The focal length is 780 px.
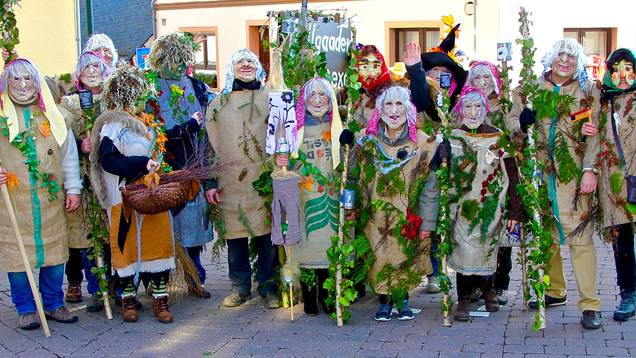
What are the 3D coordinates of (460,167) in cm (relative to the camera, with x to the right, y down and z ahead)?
(98, -8, 535)

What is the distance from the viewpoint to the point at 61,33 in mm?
9005

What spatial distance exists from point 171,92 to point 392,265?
2138 mm

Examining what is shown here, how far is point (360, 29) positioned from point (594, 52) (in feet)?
16.4

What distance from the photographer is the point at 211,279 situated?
697 centimetres

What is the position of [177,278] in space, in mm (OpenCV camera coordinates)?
(-1088, 776, 6042)

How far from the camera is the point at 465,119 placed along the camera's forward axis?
5403 mm

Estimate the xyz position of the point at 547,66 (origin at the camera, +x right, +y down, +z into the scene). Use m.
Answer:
(1.62, -0.80, 5.53)

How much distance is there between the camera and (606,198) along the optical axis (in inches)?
210

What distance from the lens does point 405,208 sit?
544 cm

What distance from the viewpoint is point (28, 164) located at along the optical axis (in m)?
5.39

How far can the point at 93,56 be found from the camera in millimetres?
5890

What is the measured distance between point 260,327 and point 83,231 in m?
1.51

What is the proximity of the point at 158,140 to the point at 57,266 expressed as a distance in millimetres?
1186

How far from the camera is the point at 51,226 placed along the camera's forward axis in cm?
554

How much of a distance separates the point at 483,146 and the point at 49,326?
3363 millimetres

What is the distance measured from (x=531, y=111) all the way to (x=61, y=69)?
586cm

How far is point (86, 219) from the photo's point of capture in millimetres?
5808
